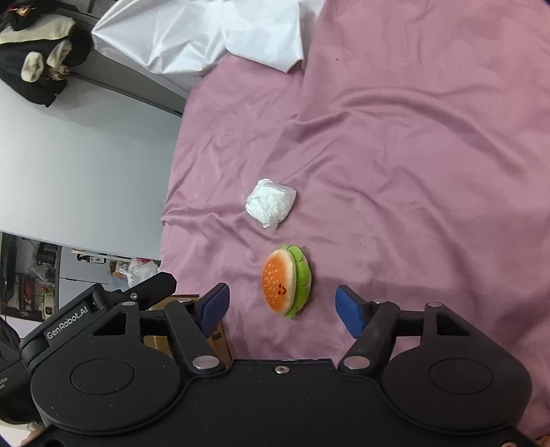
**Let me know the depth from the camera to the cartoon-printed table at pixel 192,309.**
Not in frame.

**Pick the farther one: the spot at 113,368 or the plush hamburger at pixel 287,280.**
The plush hamburger at pixel 287,280.

